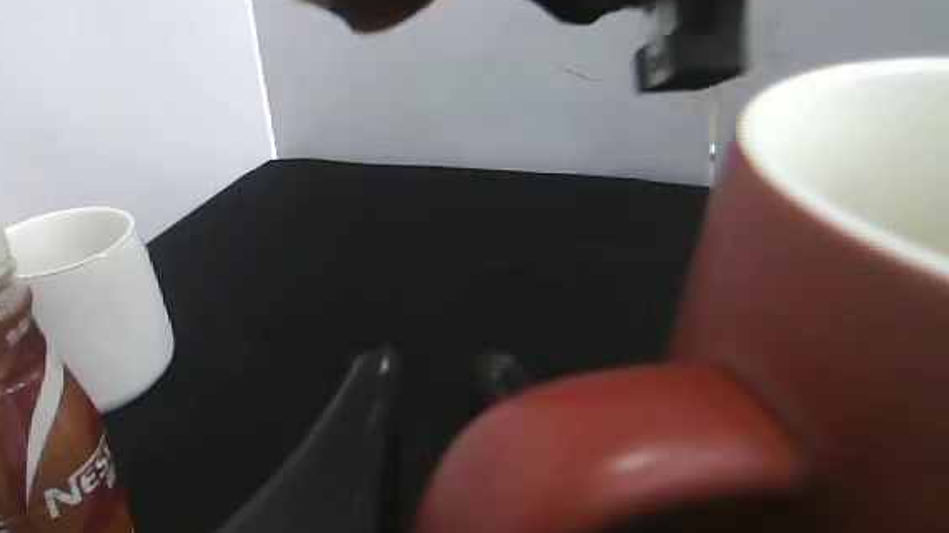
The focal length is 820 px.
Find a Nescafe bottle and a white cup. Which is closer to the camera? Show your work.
Nescafe bottle: at (9, 463), depth: about 29.0 cm
White cup: at (92, 297), depth: about 42.3 cm
Depths: 29.0 < 42.3
Closer to the camera: Nescafe bottle
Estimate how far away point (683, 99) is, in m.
0.638
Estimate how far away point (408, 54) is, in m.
0.713
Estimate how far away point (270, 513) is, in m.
0.070
